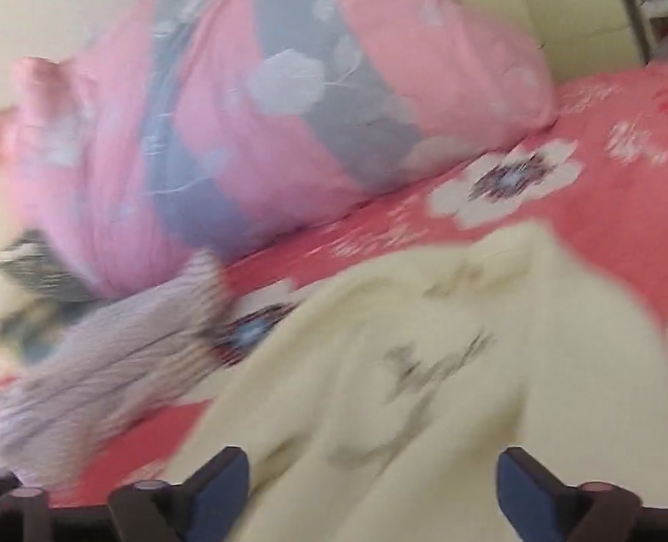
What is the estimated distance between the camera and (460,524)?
28.1 cm

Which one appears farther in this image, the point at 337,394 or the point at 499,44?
the point at 499,44

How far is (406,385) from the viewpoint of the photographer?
1.448 feet

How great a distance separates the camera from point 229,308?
804 millimetres

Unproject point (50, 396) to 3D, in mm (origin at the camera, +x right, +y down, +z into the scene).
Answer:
(-337, 139, 598)

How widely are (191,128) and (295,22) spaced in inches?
9.24

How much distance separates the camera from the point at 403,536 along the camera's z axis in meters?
0.289

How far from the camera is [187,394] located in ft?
2.097

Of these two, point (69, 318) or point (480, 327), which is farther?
point (69, 318)

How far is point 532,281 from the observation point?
1.439 ft

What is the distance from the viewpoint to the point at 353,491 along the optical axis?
353 millimetres

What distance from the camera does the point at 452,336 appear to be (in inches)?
18.39

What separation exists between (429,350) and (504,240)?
131mm

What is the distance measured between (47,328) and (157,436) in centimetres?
54.0

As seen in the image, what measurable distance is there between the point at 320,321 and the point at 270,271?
29.7 centimetres

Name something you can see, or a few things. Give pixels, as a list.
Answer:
- cream sweater (436, 407)

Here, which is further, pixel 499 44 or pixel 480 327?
pixel 499 44

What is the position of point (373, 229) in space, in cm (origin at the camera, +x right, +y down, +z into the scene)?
(5.7, -6.0, 82.5)
